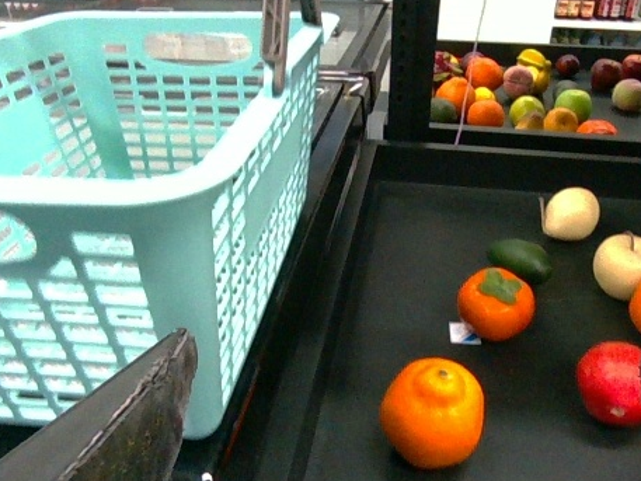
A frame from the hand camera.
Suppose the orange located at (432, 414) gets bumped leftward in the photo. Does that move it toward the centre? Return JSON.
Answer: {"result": "yes"}
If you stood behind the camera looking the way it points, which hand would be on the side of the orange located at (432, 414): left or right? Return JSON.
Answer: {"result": "right"}
